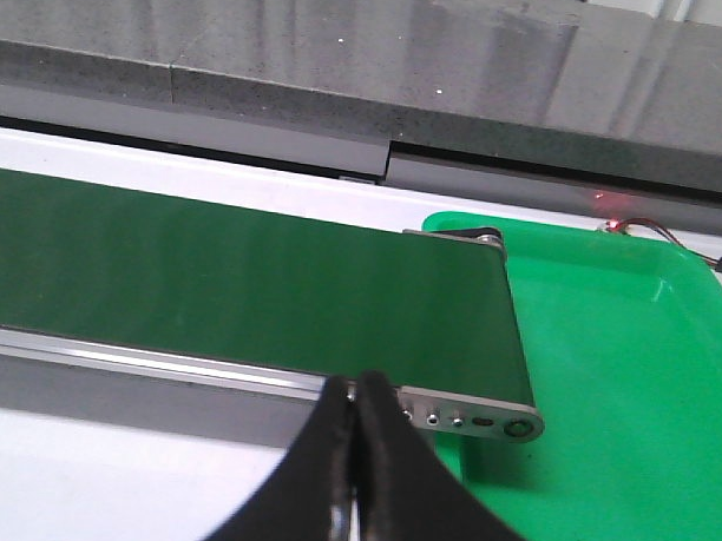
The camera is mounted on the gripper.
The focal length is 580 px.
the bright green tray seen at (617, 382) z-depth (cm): 44.1
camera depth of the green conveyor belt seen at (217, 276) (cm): 36.8
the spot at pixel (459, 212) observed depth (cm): 53.9
